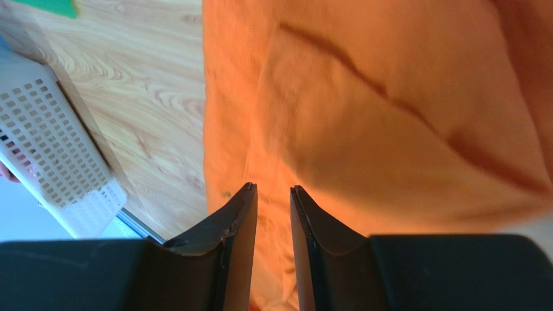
Q: I'm checking: the basket at (x=52, y=169) further than 57 cm from the camera?
A: Yes
B: No
A: B
Q: Work out how far the point at (x=227, y=208) is from the camera's viewpoint.
A: 19.4 cm
B: 36.5 cm
C: 5.5 cm
D: 10.3 cm
A: D
Q: Which of the point at (x=215, y=125) and the point at (x=167, y=155) is at the greater distance from the camera?
A: the point at (x=215, y=125)
B: the point at (x=167, y=155)
A: B
Q: So is the point at (x=62, y=49) further from the camera than 71 cm, would you say?
A: No
B: Yes
A: A
Q: Please tell me the depth of the point at (x=271, y=39) as seen from the camera.
A: 22.1 cm
B: 59.0 cm
C: 13.5 cm
D: 36.1 cm
A: C
Q: Between the basket at (x=52, y=169) and the point at (x=62, y=49), how far is it?
A: 10.3 cm
B: 17.8 cm
A: B
